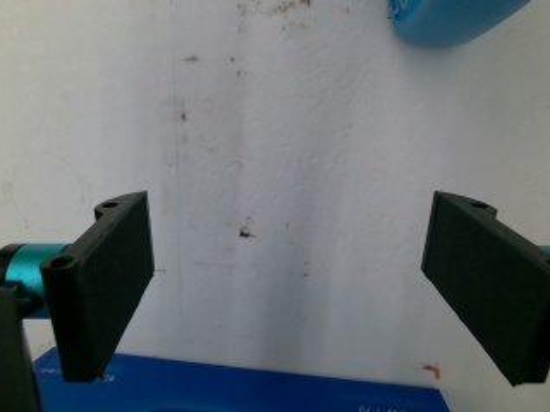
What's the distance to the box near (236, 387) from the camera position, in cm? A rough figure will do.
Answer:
21 centimeters.
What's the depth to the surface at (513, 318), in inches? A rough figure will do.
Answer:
3 inches.
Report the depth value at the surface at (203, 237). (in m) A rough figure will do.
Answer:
0.22 meters.
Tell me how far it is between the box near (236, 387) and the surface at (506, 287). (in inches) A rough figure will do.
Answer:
7 inches.
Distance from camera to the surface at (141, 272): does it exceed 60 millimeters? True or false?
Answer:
True.
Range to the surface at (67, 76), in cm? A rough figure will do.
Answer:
21 centimeters.
